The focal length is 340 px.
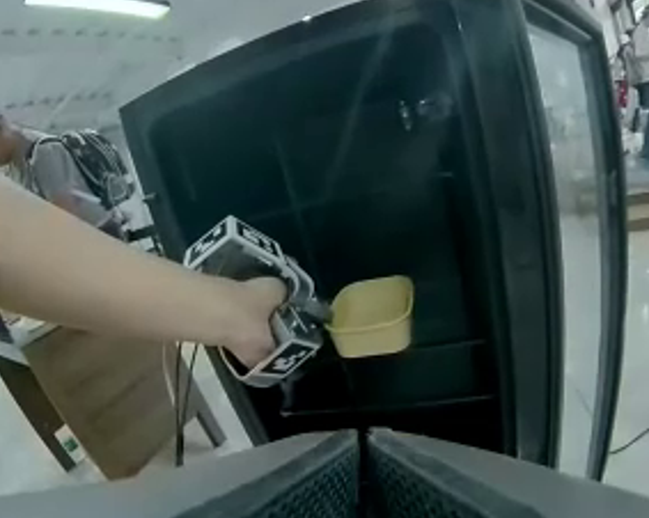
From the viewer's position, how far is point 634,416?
796mm

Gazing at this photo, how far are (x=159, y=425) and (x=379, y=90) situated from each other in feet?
4.154

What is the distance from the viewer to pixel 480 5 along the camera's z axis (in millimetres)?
198

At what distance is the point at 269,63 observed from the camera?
0.300 meters

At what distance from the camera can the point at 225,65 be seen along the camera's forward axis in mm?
310

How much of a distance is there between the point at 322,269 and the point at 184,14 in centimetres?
393.5

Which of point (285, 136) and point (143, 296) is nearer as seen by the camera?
point (143, 296)

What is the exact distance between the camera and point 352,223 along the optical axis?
0.423m

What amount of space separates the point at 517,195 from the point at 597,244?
1.170 ft

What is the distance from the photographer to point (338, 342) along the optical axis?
43.5 centimetres

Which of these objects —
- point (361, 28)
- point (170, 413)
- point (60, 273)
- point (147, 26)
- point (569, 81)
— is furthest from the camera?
point (147, 26)

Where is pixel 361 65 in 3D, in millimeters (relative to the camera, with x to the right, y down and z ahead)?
(32, -185, 304)

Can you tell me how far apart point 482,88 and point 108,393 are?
4.045 ft

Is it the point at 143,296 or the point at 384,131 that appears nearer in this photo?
the point at 143,296

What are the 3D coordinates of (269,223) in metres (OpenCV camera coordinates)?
(-0.070, -0.045, 0.438)

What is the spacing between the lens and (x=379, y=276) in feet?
1.463

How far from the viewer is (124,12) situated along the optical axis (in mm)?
2184
